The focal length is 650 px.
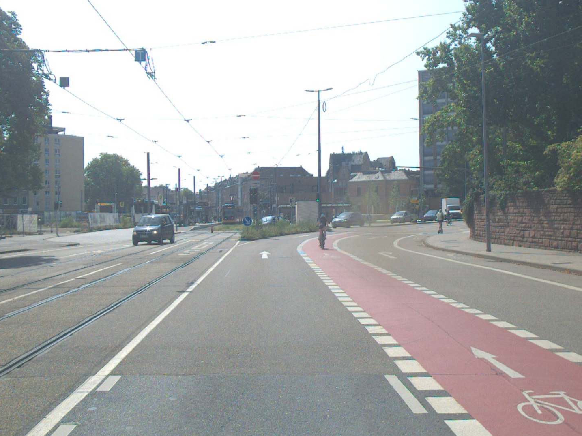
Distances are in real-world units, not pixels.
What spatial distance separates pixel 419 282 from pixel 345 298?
11.8 ft

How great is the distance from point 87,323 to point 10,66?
21035 mm

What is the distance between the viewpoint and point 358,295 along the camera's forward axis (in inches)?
505

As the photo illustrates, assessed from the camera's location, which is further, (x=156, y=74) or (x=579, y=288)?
(x=156, y=74)

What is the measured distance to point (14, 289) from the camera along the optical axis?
15.1 meters

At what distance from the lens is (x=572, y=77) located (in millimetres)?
30617

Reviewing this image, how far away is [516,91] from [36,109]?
71.2 ft

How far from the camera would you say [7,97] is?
32.2 m

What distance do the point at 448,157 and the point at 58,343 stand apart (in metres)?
46.6

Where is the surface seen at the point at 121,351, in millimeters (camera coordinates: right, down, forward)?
(-1905, 1441, 7441)

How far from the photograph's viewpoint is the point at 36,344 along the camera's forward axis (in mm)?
7969

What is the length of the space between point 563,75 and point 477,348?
1038 inches

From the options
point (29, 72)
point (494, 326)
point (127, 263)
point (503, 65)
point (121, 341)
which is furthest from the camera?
point (503, 65)

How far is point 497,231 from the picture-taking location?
32378mm

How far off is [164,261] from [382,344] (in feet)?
53.2

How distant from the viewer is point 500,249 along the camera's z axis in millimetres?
27516

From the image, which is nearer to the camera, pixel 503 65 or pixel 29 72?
pixel 29 72

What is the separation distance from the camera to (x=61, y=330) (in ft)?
30.0

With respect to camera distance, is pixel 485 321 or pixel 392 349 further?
pixel 485 321

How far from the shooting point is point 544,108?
2934 centimetres

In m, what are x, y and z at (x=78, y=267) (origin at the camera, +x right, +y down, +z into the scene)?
(-6.79, 1.52, 21.07)

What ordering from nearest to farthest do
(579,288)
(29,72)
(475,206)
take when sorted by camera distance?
(579,288), (29,72), (475,206)

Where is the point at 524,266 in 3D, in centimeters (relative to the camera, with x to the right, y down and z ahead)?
(714, 142, 1995)
